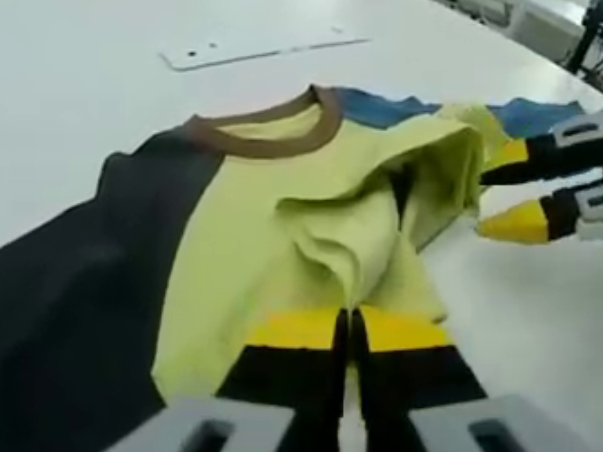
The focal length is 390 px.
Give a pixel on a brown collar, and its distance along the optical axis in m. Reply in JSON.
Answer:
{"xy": [275, 122], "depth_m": 0.309}

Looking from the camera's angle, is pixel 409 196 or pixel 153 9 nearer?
pixel 409 196

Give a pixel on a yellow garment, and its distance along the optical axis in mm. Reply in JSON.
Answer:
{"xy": [291, 218], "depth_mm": 227}

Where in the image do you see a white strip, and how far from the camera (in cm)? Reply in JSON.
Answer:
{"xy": [266, 46], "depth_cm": 41.8}

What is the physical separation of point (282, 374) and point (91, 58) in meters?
0.400

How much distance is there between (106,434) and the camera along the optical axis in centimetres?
13.5

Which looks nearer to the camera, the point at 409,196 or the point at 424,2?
the point at 409,196

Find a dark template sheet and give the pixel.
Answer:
(20, 338)

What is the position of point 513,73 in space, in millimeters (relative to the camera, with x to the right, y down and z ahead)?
(346, -239, 520)

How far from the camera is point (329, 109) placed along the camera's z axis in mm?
325

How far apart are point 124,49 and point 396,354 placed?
0.420 meters

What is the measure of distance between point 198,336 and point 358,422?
0.276 ft

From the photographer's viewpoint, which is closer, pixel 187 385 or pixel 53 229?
pixel 187 385

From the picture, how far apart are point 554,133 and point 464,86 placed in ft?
0.856

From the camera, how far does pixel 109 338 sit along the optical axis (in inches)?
6.58

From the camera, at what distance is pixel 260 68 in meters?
0.378

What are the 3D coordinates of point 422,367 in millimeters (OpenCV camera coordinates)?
(26, 34, 81)

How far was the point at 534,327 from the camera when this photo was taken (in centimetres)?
20.4

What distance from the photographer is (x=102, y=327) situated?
0.557ft

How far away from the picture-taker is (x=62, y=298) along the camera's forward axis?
17.4 cm

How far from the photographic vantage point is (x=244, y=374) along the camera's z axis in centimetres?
8.1
